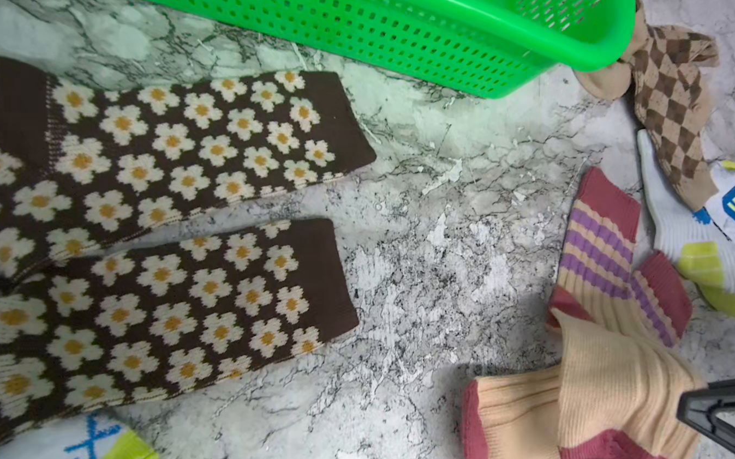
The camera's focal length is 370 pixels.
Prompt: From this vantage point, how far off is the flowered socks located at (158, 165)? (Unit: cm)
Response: 21.5

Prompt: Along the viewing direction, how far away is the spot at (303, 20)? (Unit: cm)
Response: 23.7

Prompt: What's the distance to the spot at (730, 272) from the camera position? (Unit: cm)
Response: 32.8

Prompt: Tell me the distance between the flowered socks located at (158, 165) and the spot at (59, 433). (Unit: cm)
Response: 12.8

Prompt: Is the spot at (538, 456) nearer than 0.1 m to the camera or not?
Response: Nope.

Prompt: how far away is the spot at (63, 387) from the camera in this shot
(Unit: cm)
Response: 15.9

